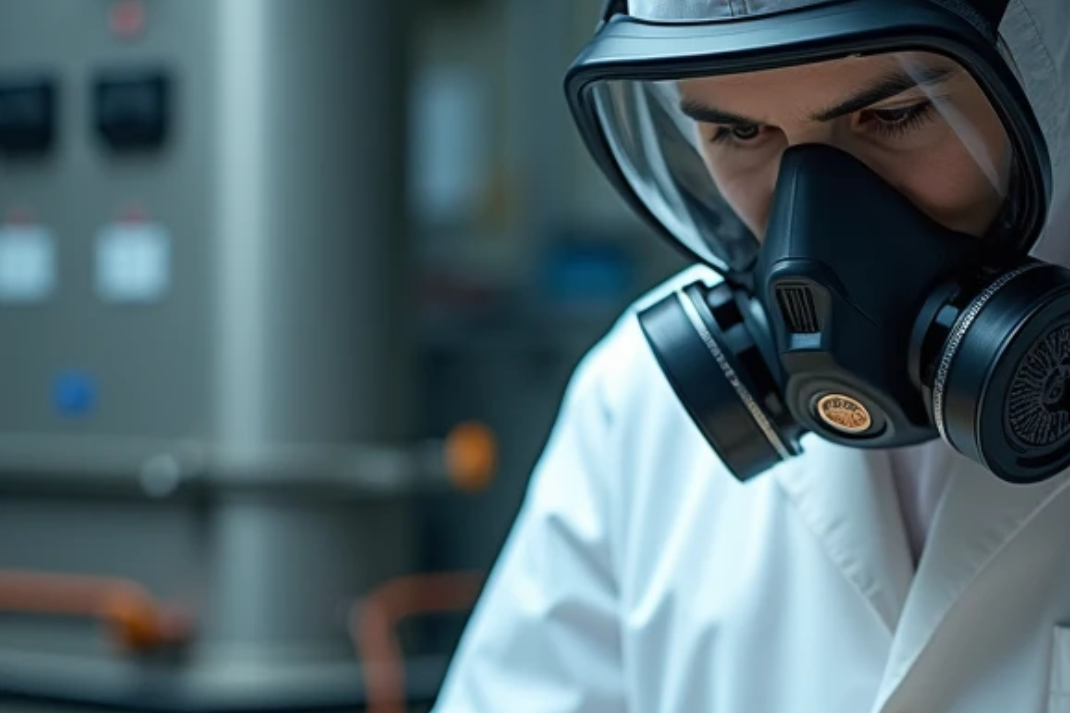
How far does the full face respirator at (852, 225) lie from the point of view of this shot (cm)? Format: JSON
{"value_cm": 151.3}
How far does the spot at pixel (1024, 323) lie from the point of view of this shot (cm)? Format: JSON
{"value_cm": 147.8}
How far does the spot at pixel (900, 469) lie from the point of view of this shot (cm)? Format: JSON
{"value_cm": 175.0}
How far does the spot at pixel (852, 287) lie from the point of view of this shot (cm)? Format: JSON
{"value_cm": 152.0}
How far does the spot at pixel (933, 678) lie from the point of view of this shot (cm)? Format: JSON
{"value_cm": 166.1}
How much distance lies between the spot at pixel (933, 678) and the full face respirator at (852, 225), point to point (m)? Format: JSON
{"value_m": 0.259}
